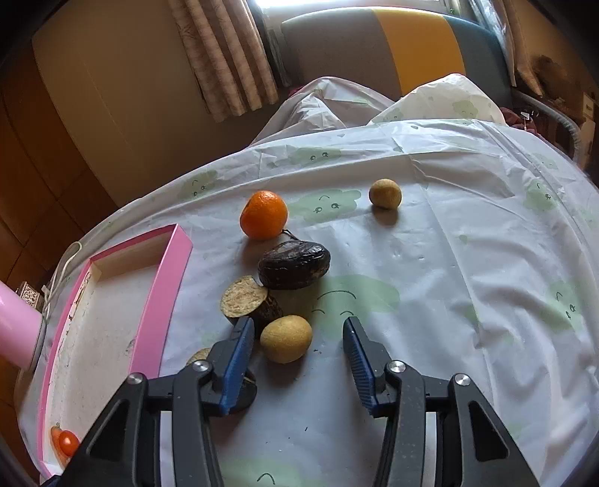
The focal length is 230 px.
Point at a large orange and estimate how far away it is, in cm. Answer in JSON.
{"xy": [262, 218], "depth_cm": 17.2}
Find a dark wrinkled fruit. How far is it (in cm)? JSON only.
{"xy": [294, 264], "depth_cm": 12.8}
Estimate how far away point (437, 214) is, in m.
0.158
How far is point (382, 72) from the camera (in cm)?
61.5
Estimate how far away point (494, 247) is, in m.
0.123
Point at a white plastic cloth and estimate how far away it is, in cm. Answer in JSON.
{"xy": [479, 281], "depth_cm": 11.4}
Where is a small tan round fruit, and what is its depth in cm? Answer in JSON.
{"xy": [285, 339], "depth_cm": 11.2}
